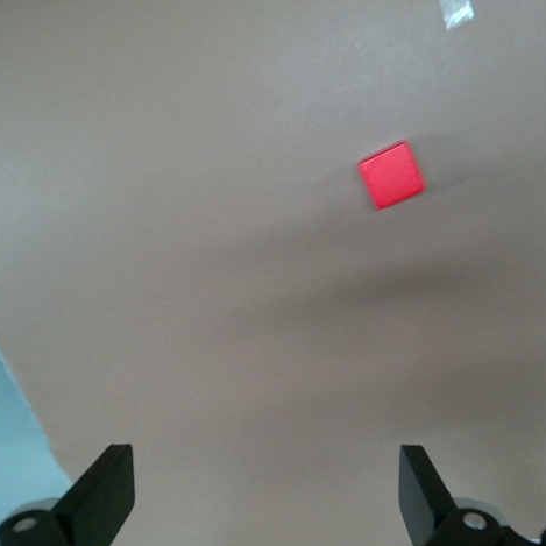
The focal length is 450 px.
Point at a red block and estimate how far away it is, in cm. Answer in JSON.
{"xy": [391, 175], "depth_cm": 41.6}
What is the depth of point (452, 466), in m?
0.568
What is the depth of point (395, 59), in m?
0.426
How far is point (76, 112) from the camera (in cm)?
49.7
